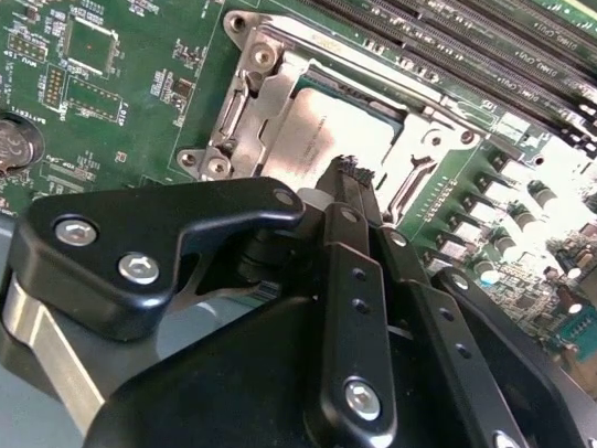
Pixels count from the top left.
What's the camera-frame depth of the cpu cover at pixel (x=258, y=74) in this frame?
15.5 centimetres
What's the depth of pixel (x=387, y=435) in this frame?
6.2 centimetres
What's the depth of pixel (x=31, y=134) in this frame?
17.0 centimetres
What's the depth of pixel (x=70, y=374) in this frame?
6.8 centimetres
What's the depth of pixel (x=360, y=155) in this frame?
16.3 centimetres
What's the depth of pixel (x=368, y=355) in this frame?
7.3 centimetres
